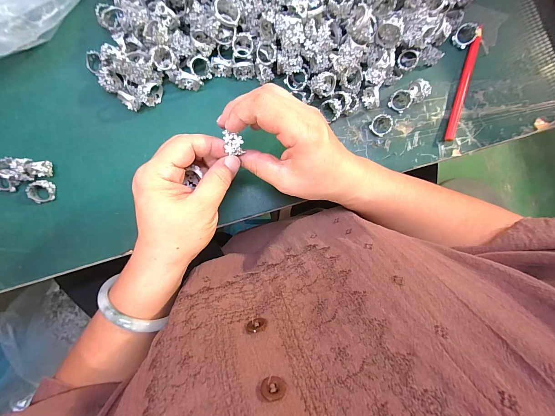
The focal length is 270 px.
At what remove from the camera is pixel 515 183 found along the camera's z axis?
3.623 ft

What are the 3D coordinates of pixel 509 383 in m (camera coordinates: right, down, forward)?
(0.106, 0.080, 0.122)

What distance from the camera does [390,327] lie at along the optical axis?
147 millimetres

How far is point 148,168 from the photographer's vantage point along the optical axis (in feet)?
0.630

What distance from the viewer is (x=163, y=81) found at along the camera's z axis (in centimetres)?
28.8

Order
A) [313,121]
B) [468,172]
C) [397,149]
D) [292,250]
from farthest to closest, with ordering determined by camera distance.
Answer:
[468,172] > [397,149] > [292,250] > [313,121]

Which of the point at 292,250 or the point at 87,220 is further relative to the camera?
the point at 87,220

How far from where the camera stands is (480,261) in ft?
0.596

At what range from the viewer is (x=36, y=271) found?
27.3 centimetres

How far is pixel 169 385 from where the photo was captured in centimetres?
15.0

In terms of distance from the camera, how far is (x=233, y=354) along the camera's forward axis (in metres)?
0.153

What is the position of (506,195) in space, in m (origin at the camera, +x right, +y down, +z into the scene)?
(0.935, -0.053, 1.092)

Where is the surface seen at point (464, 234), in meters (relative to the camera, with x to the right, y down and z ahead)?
(0.175, 0.025, 0.251)

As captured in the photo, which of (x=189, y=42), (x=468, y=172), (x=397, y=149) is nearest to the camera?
(x=189, y=42)

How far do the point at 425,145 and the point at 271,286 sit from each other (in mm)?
245

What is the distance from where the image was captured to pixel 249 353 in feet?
0.501

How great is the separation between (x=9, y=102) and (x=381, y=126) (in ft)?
1.319

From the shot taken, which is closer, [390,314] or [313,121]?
[390,314]

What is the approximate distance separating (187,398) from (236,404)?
2.7 cm

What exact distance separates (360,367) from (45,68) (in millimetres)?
398

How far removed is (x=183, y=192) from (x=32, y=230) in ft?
0.651

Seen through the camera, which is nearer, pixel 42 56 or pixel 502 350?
pixel 502 350

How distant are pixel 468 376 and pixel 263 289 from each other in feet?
0.411
